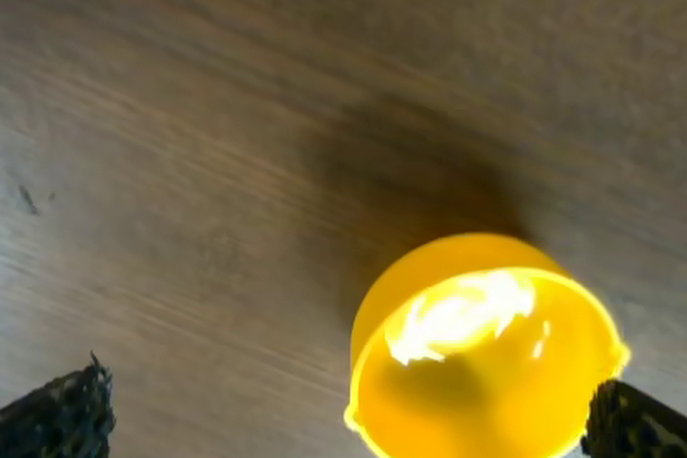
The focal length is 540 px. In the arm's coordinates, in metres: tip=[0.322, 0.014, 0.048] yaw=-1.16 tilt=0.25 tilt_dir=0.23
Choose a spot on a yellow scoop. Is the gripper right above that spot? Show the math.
Yellow scoop: pixel (488, 347)
Where the gripper would land: (349, 329)
Gap right in the picture: about 0.042 m
Gap up in the picture: about -0.017 m
Picture right, in the arm's axes = (cos(yaw), sin(yaw)) = (cos(-1.16), sin(-1.16)) = (0.399, -0.917)
Picture up, in the arm's axes = (-sin(yaw), cos(yaw)) = (0.917, 0.399)
Move = gap right * picture right + gap up * picture up = 0.042 * (0.399, -0.917) + (-0.017) * (0.917, 0.399) = (0.001, -0.045) m
Target = tip + move = (0.322, 0.014) + (0.001, -0.045) = (0.323, -0.031) m
Length of the move = sqrt(0.001^2 + (-0.045)^2) = 0.045 m
Lined up (within 0.02 m)? 0.045 >= 0.02, so no
